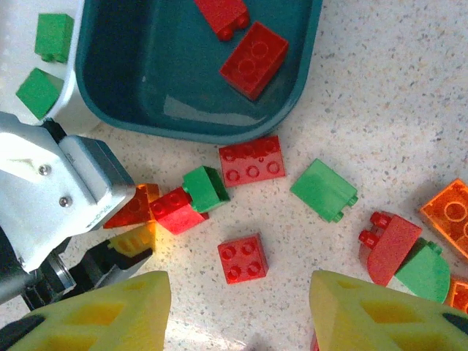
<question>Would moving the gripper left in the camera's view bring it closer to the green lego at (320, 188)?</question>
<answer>no</answer>
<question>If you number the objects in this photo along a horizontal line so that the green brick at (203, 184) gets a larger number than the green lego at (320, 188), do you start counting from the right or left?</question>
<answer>right</answer>
